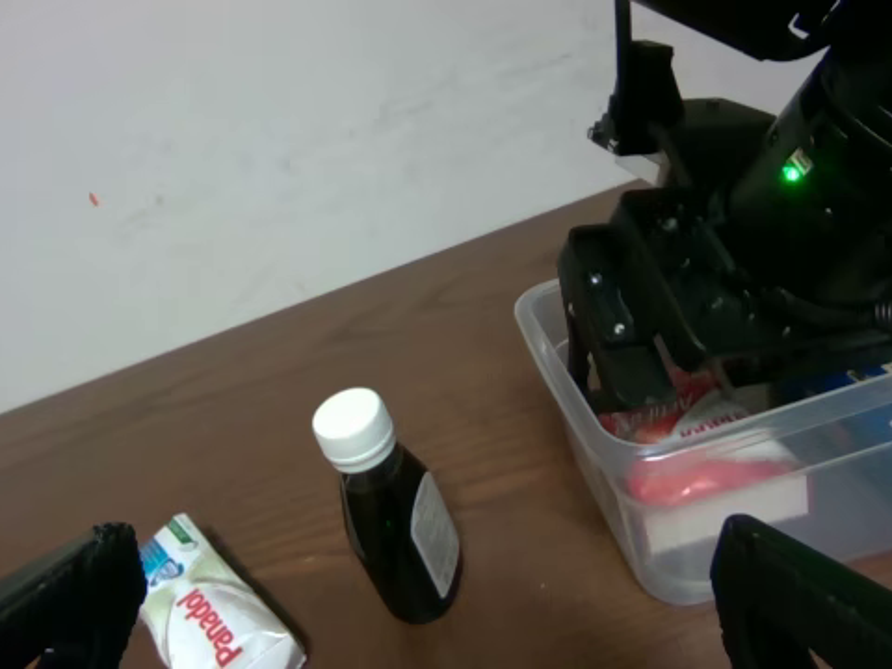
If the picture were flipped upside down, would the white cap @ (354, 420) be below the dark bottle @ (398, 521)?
yes
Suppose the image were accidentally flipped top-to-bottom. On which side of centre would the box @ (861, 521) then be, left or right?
right
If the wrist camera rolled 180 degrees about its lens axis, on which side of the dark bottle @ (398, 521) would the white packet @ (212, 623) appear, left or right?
right
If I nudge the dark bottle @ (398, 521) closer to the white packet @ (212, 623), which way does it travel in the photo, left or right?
left
